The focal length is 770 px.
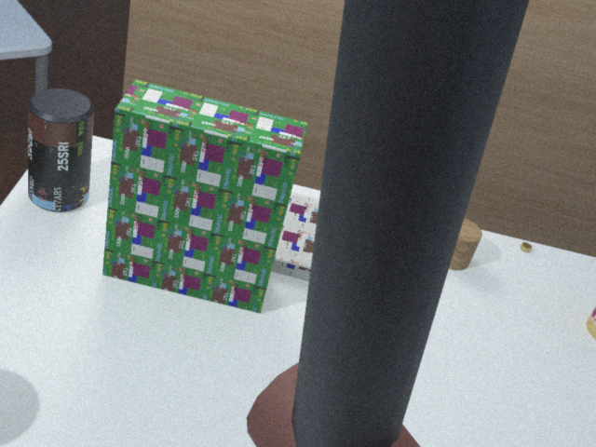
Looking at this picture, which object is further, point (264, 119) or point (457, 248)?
point (457, 248)

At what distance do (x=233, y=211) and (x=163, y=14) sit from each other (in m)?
0.636

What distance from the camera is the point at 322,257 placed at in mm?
369

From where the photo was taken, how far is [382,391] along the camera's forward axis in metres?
0.412

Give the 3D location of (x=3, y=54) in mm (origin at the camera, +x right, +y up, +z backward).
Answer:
(-677, 388, -1764)

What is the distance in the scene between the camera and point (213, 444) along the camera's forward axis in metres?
0.654

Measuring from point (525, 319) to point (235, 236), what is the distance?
361mm

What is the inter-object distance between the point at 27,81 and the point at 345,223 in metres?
2.434

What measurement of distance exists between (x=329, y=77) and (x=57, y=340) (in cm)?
71.9

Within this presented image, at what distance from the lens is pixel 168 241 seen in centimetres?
74.8

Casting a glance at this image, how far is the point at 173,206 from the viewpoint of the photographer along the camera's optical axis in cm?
72.2

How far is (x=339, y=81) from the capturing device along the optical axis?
0.314 m

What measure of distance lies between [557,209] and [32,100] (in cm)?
94.8

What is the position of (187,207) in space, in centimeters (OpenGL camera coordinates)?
(-10.4, 1.5, -72.1)

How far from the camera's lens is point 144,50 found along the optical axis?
128.1cm

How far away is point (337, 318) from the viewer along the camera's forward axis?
38.1cm

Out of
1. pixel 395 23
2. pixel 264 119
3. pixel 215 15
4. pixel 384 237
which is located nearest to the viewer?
pixel 395 23

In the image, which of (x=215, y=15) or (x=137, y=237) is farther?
(x=215, y=15)

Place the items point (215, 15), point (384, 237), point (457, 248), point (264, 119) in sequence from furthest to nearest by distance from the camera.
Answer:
point (215, 15) → point (457, 248) → point (264, 119) → point (384, 237)

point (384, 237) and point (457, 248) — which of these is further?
point (457, 248)

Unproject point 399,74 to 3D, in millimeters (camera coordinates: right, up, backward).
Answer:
(38, 55, -284)

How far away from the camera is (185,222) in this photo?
731 millimetres

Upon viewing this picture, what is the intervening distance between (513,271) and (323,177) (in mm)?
645
